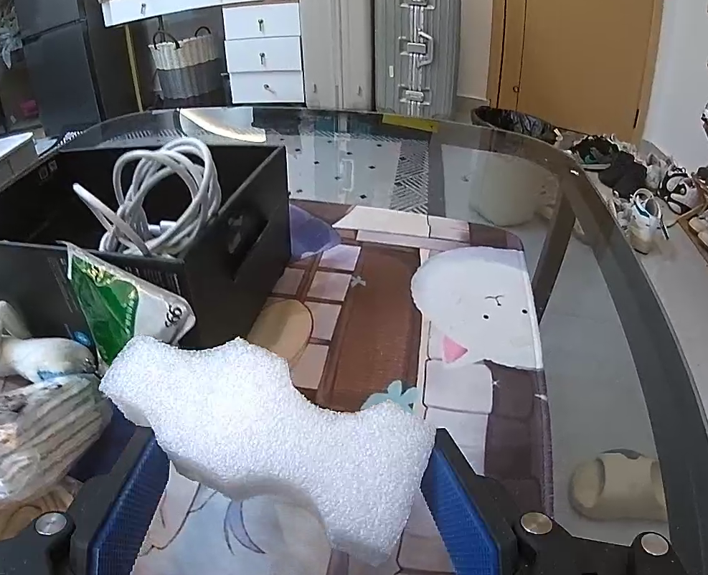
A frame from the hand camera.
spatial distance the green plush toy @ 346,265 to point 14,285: Not in the image
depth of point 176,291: 15 cm
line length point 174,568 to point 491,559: 12 cm
